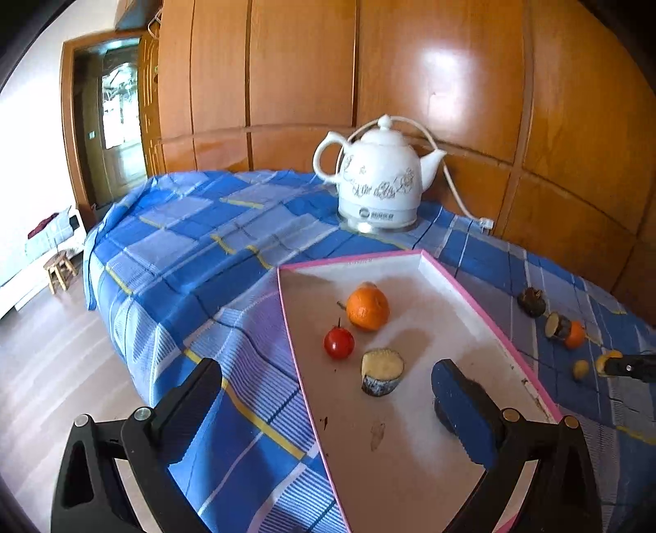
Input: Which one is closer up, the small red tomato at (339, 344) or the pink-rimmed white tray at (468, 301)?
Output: The small red tomato, by the look of it.
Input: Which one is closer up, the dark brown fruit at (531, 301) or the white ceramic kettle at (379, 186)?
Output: The dark brown fruit, by the look of it.
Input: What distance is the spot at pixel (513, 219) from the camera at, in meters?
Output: About 0.424 meters from the camera.
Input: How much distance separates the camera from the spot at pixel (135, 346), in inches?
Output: Maybe 8.4 inches.
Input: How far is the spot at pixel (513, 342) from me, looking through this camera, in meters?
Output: The spot at pixel (513, 342) sits about 0.225 meters away.
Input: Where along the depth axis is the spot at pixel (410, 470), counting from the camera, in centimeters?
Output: I'd estimate 13.2 centimeters.
